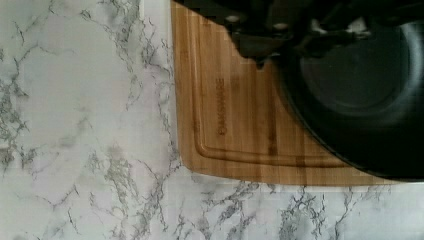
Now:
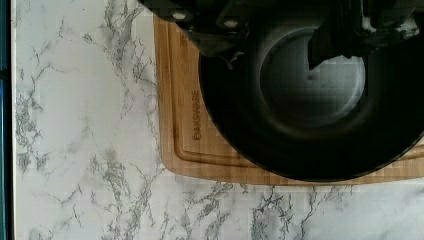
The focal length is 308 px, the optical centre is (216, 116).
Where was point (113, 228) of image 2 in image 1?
[117, 234]
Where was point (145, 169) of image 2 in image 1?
[156, 167]
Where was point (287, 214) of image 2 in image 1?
[320, 216]
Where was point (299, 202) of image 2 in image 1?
[333, 203]
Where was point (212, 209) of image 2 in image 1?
[235, 211]
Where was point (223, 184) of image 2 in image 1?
[248, 184]
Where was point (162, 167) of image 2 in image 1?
[176, 165]
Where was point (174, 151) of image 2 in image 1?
[194, 147]
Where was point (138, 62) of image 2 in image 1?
[148, 44]
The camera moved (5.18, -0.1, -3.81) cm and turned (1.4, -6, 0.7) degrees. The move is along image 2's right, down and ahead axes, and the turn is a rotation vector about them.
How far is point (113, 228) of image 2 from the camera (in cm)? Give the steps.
Match in image 1: (117, 234)
Lens distortion: small
With the camera's turn undone = (117, 234) rotated by (-1.4, 6, -0.7) degrees = (152, 240)
Shift in x = 152 - 113 = 39 px
Pixels from centre = 152 - 216 = -64 px
Depth = (focal length * move right - pixels from centre * move ahead) / shift = (308 * 5.18 - (-64) * (-3.81)) / 39 = (1595.44 - 243.84) / 39 = 1351.6 / 39 = 34.7 cm
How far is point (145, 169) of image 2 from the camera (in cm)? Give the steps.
Match in image 1: (156, 167)
Lens distortion: small
With the camera's turn undone = (156, 167) rotated by (-1.4, 6, -0.7) degrees = (189, 174)
Shift in x = 189 - 145 = 44 px
Pixels from centre = 189 - 216 = -27 px
Depth = (focal length * move right - pixels from centre * move ahead) / shift = (308 * 5.18 - (-27) * (-3.81)) / 44 = (1595.44 - 102.87) / 44 = 1492.57 / 44 = 33.9 cm
